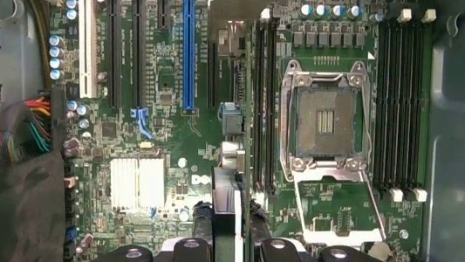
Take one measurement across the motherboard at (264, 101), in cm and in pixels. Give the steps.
True size ~ 30.3 cm
Endpoints: (67, 101), (427, 101)
Size in the image = 427 - 67 = 360 px
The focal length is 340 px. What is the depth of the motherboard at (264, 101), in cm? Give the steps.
Distance = focal length * true size / size in the image = 340 * 30.3 / 360 = 28.6 cm
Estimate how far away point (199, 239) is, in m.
0.112
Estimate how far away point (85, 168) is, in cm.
29.0
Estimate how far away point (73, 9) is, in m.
0.276
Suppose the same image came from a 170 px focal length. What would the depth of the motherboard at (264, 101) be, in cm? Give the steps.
Distance = focal length * true size / size in the image = 170 * 30.3 / 360 = 14.3 cm
